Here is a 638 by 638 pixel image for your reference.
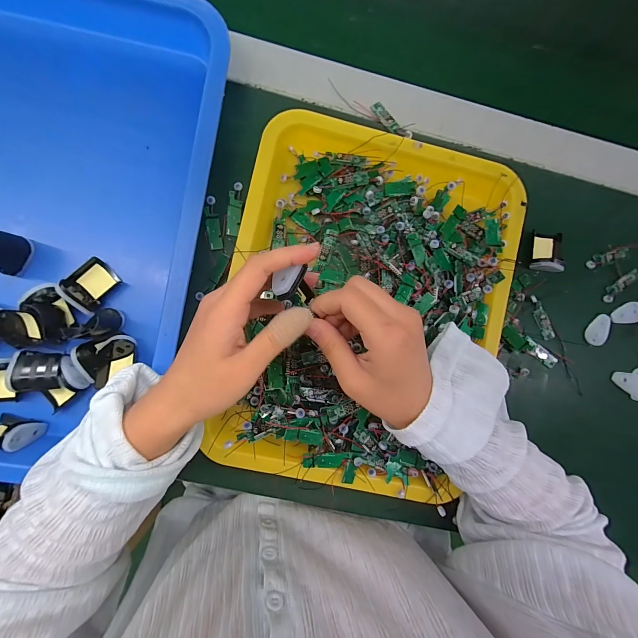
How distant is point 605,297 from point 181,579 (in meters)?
0.484

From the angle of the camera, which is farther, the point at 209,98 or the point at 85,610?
the point at 209,98

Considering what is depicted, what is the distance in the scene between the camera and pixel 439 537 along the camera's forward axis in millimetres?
356

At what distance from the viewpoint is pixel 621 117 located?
2.393 feet

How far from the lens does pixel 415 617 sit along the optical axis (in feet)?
0.660

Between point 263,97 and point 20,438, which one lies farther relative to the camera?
point 263,97

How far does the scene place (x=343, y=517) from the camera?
0.967 ft

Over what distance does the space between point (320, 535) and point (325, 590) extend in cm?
5.1

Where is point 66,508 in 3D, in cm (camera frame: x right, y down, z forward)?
(-16.5, 12.4, 20.3)

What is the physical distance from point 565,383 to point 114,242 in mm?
651

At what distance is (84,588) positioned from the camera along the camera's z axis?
0.220 metres

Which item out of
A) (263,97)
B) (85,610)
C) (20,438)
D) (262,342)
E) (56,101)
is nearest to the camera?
(262,342)

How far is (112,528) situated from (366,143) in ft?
1.246

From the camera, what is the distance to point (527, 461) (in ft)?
0.780

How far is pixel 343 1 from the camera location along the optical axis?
332 millimetres

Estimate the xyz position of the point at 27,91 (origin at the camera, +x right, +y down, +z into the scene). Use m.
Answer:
(-0.359, -0.280, 0.381)

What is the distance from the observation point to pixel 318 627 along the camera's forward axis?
19.9 cm

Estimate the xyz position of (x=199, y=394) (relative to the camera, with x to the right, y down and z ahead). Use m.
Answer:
(-0.072, 0.045, 0.186)

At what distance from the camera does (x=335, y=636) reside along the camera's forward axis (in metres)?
0.194

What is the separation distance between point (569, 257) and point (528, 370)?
5.13 inches

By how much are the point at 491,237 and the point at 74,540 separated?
0.409 m

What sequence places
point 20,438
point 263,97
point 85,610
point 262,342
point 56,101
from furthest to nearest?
point 56,101 > point 263,97 > point 20,438 > point 85,610 > point 262,342
